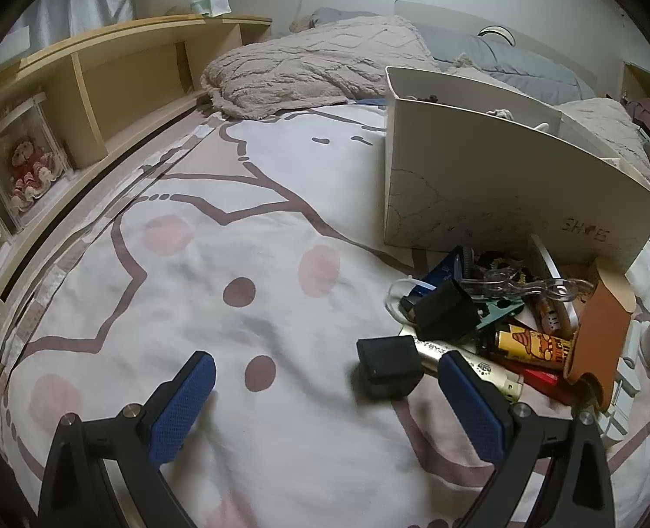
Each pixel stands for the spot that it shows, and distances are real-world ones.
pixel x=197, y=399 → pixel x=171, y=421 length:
2.3 cm
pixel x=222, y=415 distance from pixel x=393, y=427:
8.3 cm
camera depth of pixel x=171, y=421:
6.6 cm
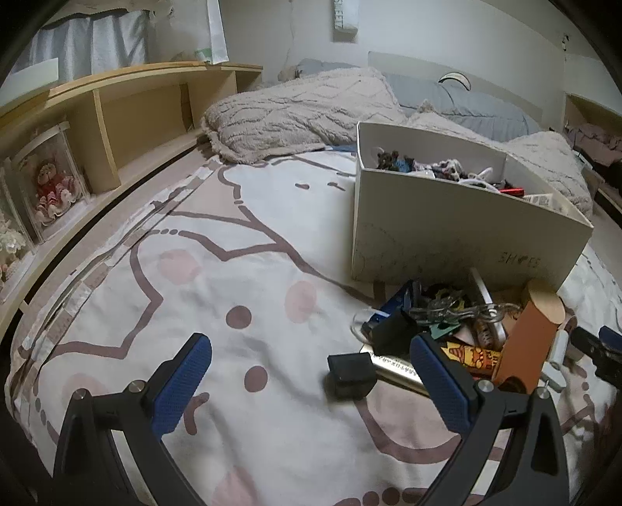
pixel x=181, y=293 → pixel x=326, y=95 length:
69.4 cm
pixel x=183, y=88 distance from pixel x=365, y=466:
126.4 cm
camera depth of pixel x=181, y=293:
19.5 cm
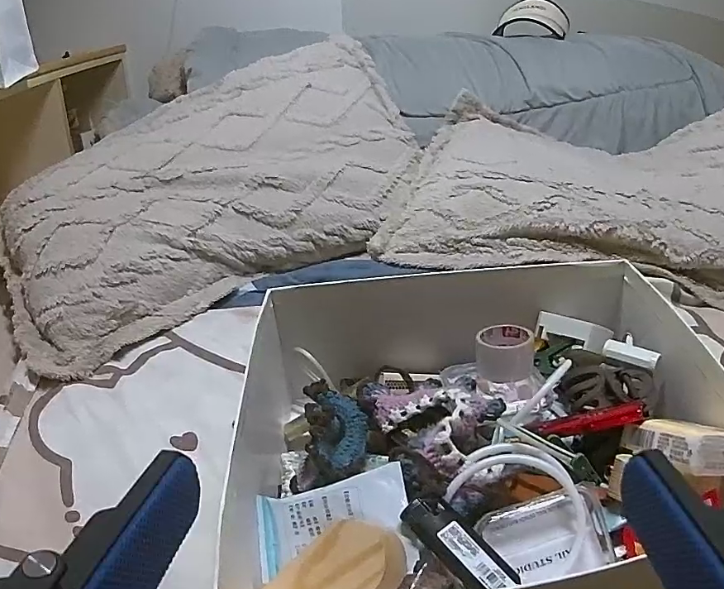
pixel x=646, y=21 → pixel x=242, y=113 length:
110.1 cm
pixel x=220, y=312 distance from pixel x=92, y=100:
94.5 cm
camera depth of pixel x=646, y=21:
106.7 cm
